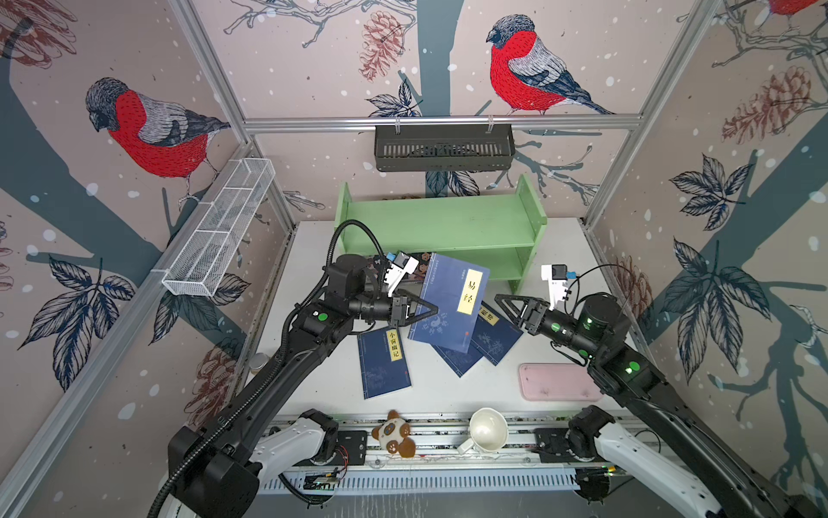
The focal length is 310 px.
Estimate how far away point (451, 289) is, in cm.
64.3
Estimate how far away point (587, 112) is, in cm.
94.4
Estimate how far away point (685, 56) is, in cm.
79.4
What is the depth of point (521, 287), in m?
0.950
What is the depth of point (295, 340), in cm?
50.1
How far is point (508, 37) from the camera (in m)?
0.811
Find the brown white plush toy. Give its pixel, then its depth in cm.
(393, 435), 73.4 cm
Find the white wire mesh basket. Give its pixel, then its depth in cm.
(204, 260), 72.5 cm
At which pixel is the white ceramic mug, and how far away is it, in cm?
(489, 428), 75.8 cm
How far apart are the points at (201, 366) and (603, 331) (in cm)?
91.0
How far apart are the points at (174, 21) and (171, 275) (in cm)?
57.7
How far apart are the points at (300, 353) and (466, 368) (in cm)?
51.2
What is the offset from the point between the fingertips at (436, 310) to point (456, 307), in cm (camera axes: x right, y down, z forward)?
4.1, -0.7, -0.2
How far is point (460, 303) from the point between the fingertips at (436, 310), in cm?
5.3
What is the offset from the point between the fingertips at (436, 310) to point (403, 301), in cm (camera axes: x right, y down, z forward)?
-6.4, -2.8, -5.9
